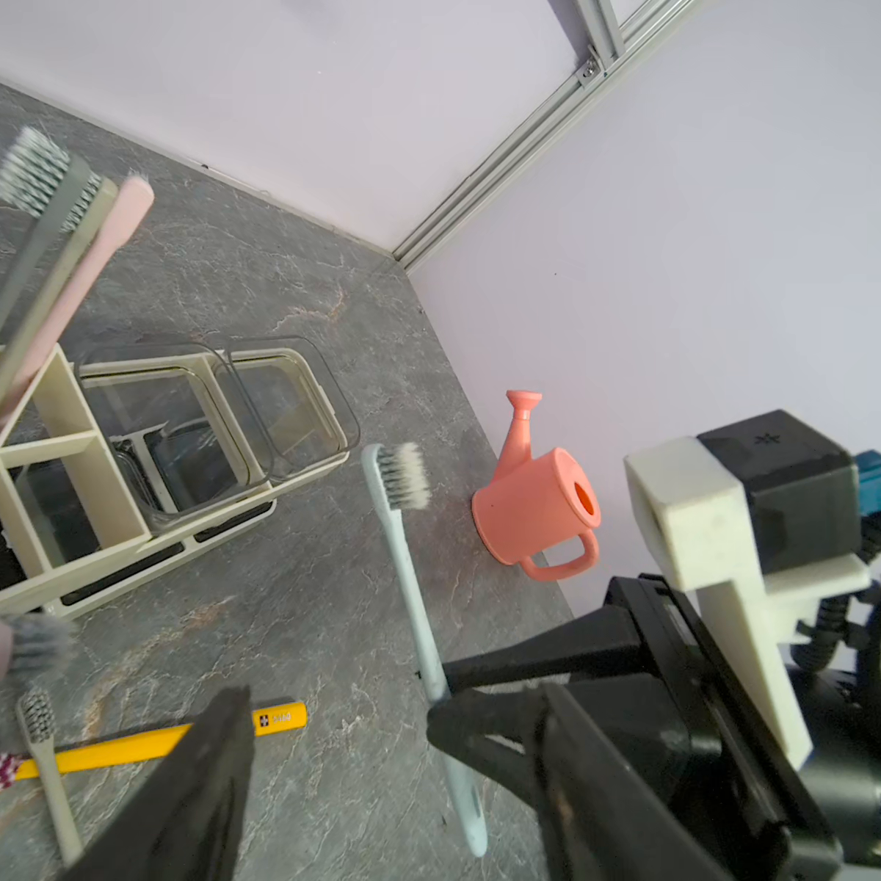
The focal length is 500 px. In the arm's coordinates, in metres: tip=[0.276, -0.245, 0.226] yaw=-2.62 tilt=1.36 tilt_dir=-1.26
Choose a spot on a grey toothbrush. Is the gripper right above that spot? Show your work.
Grey toothbrush: at (43, 178)
Spot straight below the gripper: (15, 853)
Error right in the picture ≈ -0.105 m, after correcting for the viewing angle (in raw pixels, the point is right of the landing spot)
Error up in the picture ≈ 0.109 m
Picture right, in the arm's axes = (cos(yaw), sin(yaw)) = (cos(-2.62), sin(-2.62)) = (-0.867, -0.498)
Picture up, in the arm's axes = (-sin(yaw), cos(yaw)) = (0.498, -0.867)
Move = error right × picture right + error up × picture up = -0.105 × (-0.867, -0.498) + 0.109 × (0.498, -0.867) = (0.145, -0.042) m
Goal = tip + move = (0.276, -0.245) + (0.145, -0.042) = (0.421, -0.287) m
Distance to move = √(0.145² + (-0.042)²) = 0.151 m
Lined up (within 0.02 m)? 0.151 ≥ 0.02, so no
